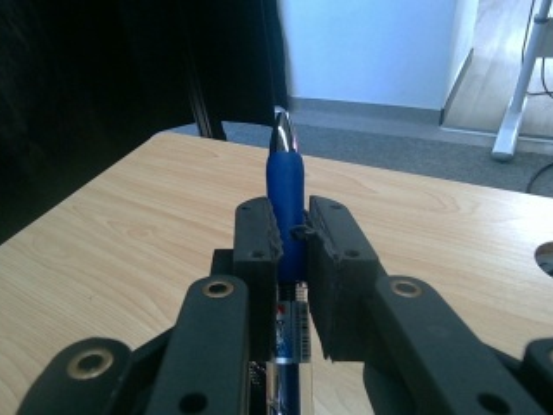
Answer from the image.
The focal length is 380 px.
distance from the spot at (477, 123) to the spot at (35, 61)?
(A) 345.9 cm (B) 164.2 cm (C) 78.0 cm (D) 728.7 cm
B
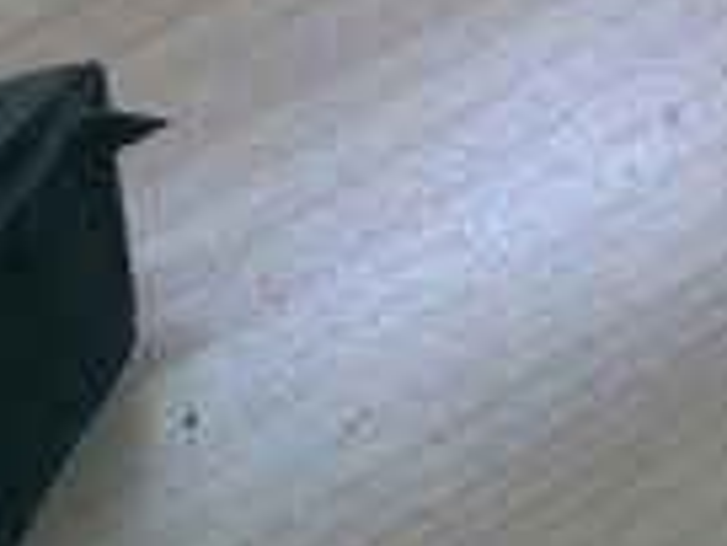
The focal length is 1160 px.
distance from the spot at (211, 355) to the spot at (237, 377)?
0.3 cm.
